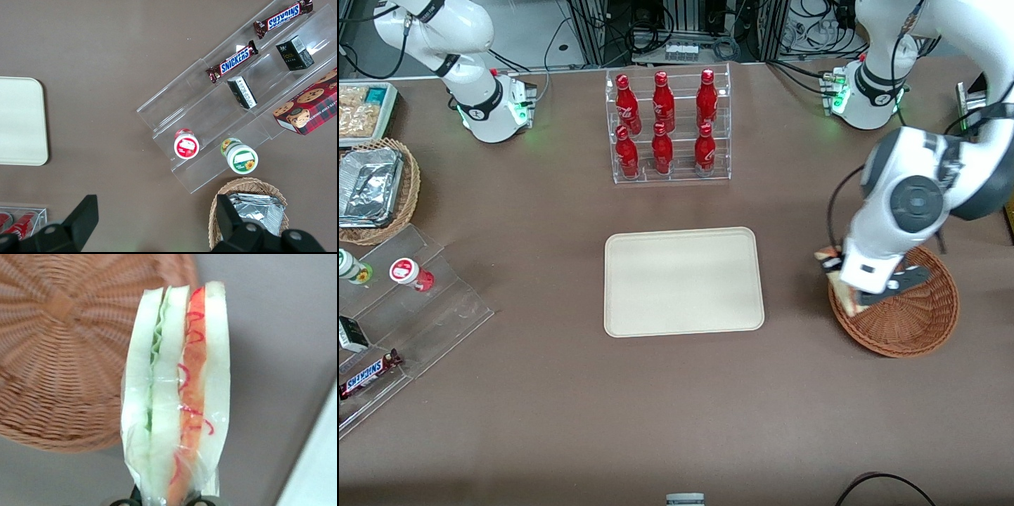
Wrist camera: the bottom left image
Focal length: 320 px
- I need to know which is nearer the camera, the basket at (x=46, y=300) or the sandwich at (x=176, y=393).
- the sandwich
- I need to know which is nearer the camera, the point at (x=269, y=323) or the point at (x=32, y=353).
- the point at (x=269, y=323)
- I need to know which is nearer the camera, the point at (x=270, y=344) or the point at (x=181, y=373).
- the point at (x=181, y=373)
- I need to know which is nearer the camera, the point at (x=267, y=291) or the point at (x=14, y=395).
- the point at (x=267, y=291)
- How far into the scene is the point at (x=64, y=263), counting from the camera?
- 33.2 centimetres
